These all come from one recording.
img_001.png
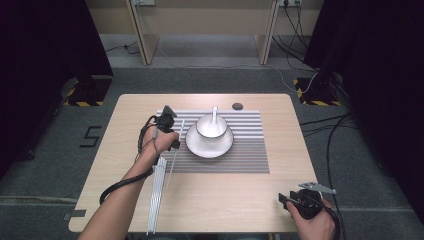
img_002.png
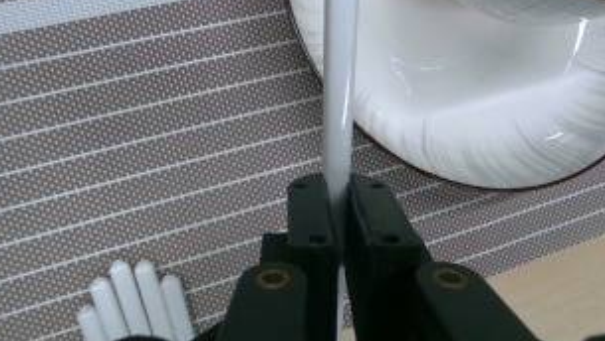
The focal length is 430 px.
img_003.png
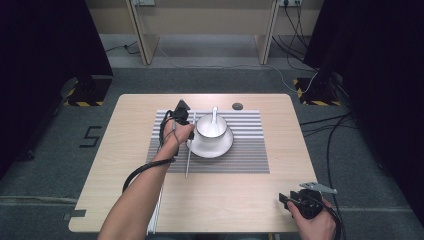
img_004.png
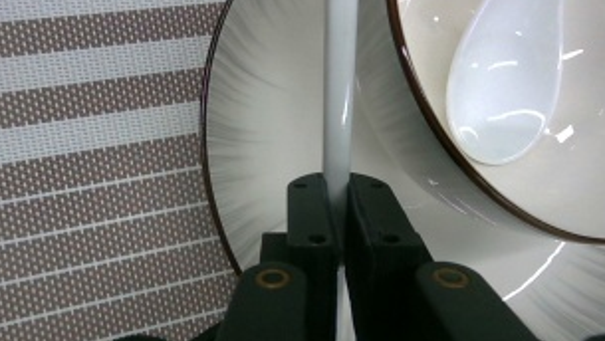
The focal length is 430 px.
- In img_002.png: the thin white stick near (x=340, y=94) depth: 4 inches
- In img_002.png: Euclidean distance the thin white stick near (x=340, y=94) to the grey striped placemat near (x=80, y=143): 5 inches
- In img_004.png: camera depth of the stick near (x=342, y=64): 3 inches
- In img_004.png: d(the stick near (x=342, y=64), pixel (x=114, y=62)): 4 inches
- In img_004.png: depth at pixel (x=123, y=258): 6 inches
